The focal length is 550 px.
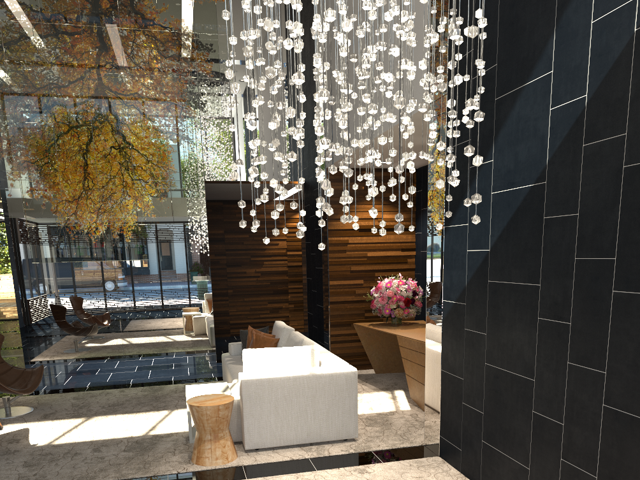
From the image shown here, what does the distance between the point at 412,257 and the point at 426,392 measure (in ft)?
11.9

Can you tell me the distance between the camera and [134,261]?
8.42 meters

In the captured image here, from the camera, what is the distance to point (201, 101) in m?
8.76

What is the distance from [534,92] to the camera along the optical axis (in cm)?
333

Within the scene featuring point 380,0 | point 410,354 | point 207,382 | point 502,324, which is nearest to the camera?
point 380,0

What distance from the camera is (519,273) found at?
3.36 m

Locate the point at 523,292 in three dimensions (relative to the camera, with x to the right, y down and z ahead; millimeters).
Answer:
(1217, 313, 3304)

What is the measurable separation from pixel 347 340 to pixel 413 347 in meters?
1.92

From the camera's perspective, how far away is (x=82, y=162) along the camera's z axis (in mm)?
7445

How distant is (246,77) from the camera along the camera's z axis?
3.21 metres

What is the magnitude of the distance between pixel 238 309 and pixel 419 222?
202 inches

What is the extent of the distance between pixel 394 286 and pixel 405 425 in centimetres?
217

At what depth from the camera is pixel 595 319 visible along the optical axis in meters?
2.71

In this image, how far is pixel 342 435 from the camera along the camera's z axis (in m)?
4.67

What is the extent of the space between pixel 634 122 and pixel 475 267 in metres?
1.47

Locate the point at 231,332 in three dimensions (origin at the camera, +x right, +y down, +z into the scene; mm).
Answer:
(-1886, 1941, 11619)

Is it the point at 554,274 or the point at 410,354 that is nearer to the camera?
the point at 554,274

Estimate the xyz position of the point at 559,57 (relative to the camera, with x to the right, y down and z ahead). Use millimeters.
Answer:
(1236, -913, 3140)

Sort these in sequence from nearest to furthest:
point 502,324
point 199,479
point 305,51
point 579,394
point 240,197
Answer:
point 579,394
point 502,324
point 199,479
point 305,51
point 240,197

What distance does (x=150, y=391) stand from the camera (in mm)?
6827

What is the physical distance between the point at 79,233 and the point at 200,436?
4.13m

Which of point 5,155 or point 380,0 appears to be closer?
point 380,0
